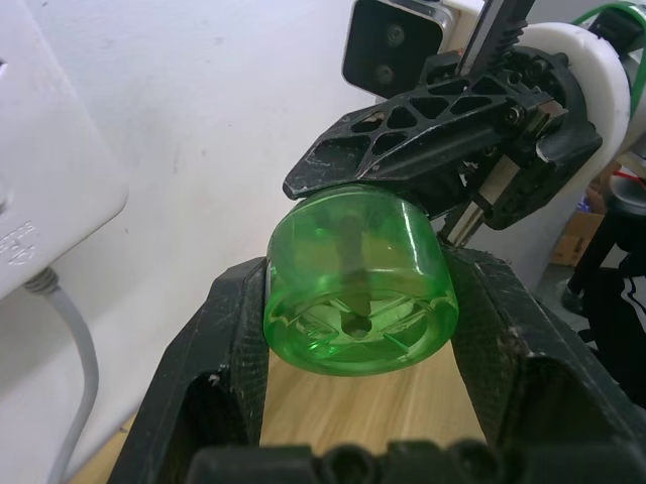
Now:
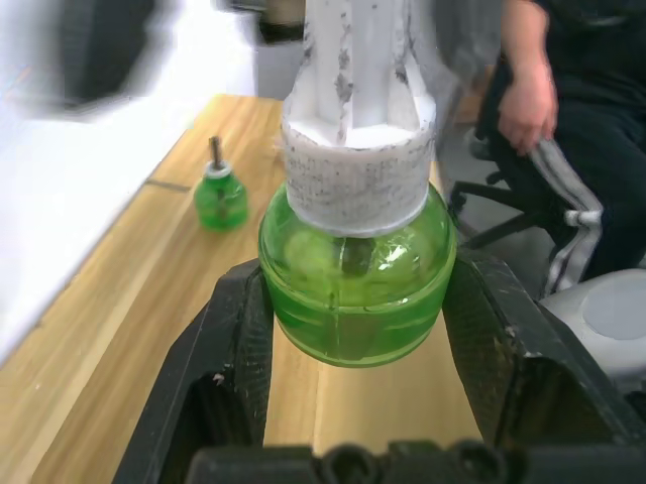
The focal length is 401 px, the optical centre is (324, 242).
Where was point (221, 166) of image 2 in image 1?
hidden
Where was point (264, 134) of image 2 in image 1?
hidden
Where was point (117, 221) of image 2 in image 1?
hidden
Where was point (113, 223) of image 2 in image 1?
hidden
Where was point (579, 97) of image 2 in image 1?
out of view
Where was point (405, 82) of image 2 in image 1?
moved
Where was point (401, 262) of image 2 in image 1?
moved
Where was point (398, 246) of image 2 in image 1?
moved
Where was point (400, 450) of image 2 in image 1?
on the gripper
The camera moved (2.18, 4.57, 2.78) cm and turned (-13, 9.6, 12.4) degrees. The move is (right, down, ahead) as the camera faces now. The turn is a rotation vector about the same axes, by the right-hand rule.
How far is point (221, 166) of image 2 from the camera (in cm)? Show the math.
Same point in image 1: hidden, so can't triangulate
Estimated depth ≈ 32.2 cm
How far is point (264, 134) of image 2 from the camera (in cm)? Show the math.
Same point in image 1: hidden, so can't triangulate
Estimated depth ≈ 47.3 cm
